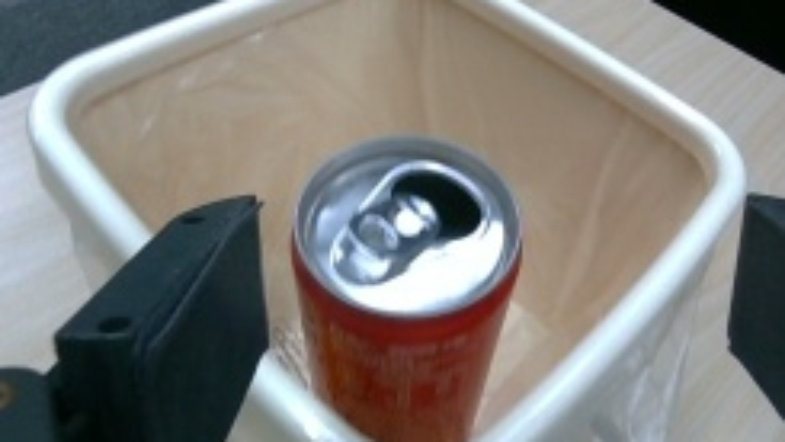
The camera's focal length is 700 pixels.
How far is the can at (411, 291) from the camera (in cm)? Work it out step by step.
Actual size: about 5.1 cm
Edges: (293, 259), (503, 317)
Size in pixels = sqrt((503 - 293)^2 + (317 - 259)^2) = 218 px
Depth = focal length * actual size / size in pixels = 700 * 5.1 / 218 = 16.4 cm
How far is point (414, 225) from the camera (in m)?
0.17
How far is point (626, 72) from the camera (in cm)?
22.8
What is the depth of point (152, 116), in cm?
21.5
